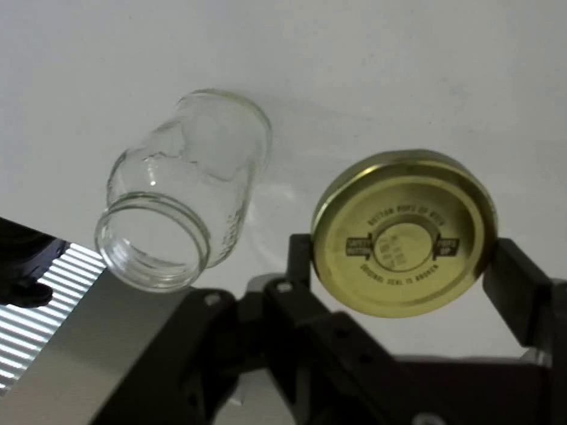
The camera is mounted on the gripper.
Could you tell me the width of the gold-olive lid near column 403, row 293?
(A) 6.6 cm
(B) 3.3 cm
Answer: (A)
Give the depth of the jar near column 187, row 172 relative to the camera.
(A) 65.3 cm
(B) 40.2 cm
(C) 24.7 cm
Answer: (C)
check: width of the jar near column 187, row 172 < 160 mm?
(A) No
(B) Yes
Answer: (B)
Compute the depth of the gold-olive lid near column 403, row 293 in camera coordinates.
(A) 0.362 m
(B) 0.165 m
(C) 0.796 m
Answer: (B)
